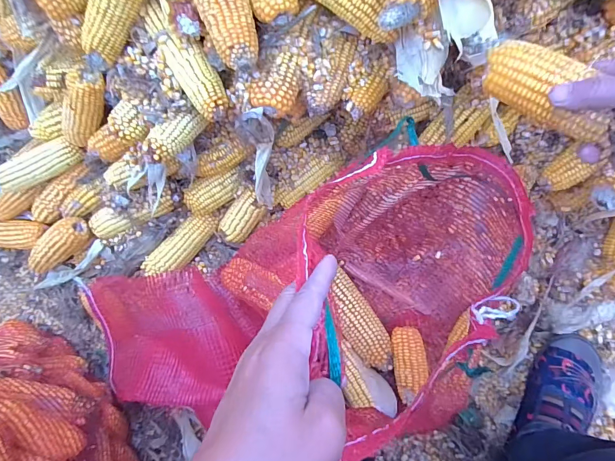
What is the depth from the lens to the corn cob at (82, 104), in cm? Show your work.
Opposite edges: (83, 73), (80, 147)
Physical span across the view ≈ 10.0 cm
Span in pixels = √((83 − 80)² + (147 − 73)²) = 74 px
Focal length ≈ 370 px
Depth = focal length × physical span ÷ span in pixels = 370 × 10.0 ÷ 74 = 50.0 cm
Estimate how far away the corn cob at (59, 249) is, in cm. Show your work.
Opposite edges: (27, 261), (88, 225)
Physical span across the view ≈ 11.7 cm
Span in pixels = √((88 − 27)² + (261 − 225)²) = 71 px
Depth = focal length × physical span ÷ span in pixels = 370 × 11.7 ÷ 71 = 61.0 cm
